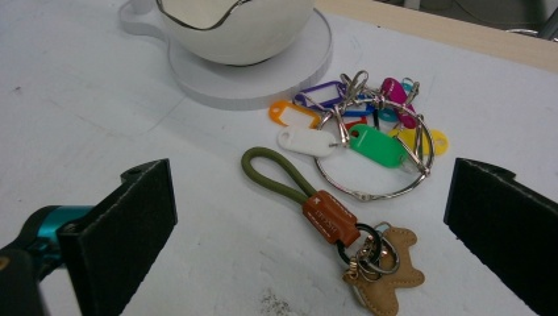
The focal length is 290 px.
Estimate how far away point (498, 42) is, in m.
0.308
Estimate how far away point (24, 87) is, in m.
0.290
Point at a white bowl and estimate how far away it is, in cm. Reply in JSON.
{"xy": [234, 32], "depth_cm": 20.5}
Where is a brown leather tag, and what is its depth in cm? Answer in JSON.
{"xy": [378, 299], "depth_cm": 16.8}
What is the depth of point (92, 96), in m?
0.277
